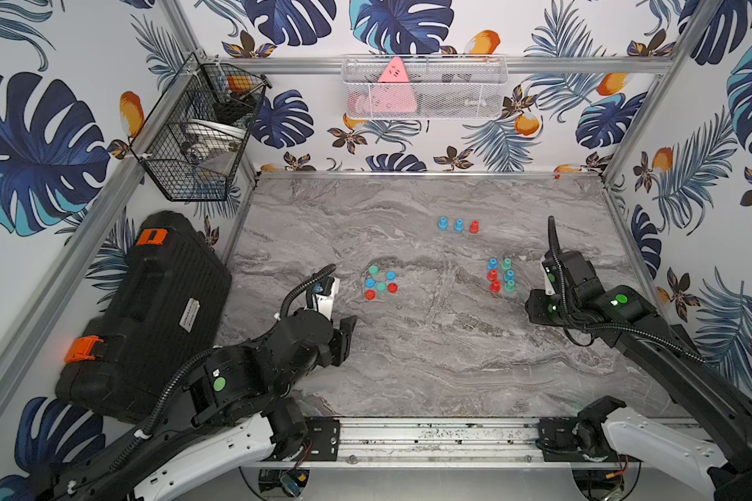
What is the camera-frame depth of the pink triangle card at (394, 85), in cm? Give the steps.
Edge pixels: (394, 57), (394, 113)
True span ≈ 13.2 cm
Span in the image = 113 - 57 = 56 px
Focal length ≈ 370 px
Distance = focal length × true span / span in the image = 370 × 13.2 / 56 = 87.2 cm
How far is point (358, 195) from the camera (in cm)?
120.2
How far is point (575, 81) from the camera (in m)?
1.01
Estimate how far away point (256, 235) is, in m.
1.09
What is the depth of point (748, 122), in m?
0.75
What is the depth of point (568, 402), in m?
0.81
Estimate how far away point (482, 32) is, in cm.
90.5
